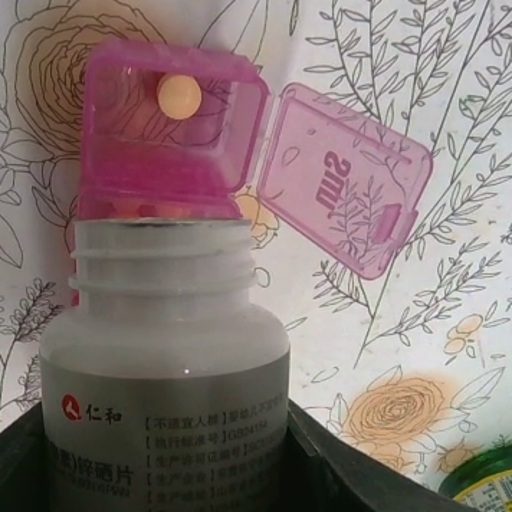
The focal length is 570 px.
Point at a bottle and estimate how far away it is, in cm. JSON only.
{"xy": [166, 370], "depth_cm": 9.2}
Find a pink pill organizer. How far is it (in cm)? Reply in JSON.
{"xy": [338, 176], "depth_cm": 11.1}
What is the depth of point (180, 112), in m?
0.13
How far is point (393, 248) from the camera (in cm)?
10.5
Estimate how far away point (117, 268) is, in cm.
9.6
